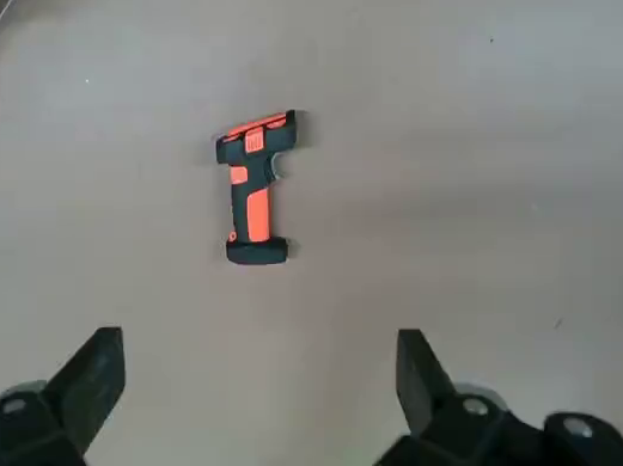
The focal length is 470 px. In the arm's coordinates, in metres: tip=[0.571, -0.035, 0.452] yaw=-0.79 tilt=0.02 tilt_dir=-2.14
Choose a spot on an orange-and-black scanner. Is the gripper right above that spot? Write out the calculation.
Orange-and-black scanner: pixel (250, 146)
Spot straight below the gripper: (285, 172)
Error right in the picture ~ -0.040 m
Error up in the picture ~ 0.039 m
Picture right, in the arm's axes = (cos(yaw), sin(yaw)) = (cos(-0.79), sin(-0.79)) = (0.704, -0.710)
Picture up, in the arm's axes = (-sin(yaw), cos(yaw)) = (0.710, 0.704)
Move = error right * picture right + error up * picture up = -0.040 * (0.704, -0.710) + 0.039 * (0.710, 0.704) = (0.000, 0.056) m
Target = tip + move = (0.571, -0.035) + (0.000, 0.056) = (0.571, 0.021) m
Distance to move = sqrt(0.000**2 + 0.056**2) = 0.056 m
Lined up (within 0.02 m)? 0.056 >= 0.02, so no
